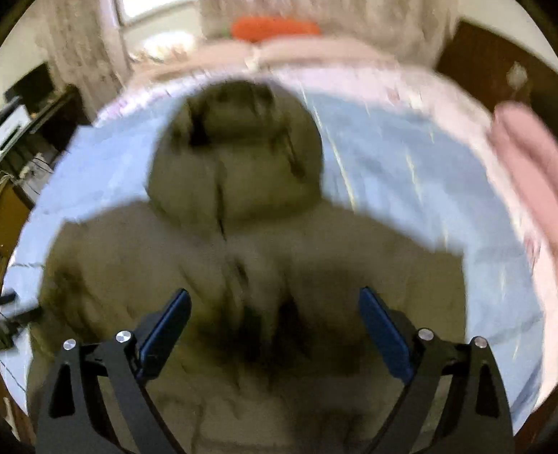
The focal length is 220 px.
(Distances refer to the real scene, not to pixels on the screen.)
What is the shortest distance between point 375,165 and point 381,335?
14.07 inches

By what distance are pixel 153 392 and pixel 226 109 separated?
0.450m

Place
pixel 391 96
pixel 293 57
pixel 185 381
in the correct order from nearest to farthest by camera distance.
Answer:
1. pixel 185 381
2. pixel 391 96
3. pixel 293 57

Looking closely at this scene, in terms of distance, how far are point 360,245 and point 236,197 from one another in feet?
0.544

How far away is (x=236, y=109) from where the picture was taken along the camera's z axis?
36.3 cm

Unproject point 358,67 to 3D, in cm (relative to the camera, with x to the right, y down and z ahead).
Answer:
(35.4, -70.8, 75.2)

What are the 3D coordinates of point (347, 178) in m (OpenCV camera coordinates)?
(0.116, -0.081, 0.357)

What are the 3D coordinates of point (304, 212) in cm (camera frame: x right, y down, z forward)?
(3.4, -2.0, 29.9)

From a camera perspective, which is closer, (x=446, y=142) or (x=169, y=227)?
(x=169, y=227)

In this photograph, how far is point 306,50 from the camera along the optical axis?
0.741 m

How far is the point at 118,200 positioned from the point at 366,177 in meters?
0.464

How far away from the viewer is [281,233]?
0.926 ft

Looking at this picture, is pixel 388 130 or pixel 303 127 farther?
pixel 388 130

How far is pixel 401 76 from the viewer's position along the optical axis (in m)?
0.740

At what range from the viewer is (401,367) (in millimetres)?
63

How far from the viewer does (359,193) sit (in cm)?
33.9

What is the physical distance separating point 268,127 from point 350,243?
9.37 inches

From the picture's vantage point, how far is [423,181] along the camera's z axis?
0.352 m

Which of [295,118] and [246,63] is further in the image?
[246,63]

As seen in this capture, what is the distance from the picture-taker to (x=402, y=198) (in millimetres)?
329

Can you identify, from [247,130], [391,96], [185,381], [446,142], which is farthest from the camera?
[391,96]

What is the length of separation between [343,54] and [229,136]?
839 millimetres

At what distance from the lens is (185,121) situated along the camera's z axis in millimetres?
309
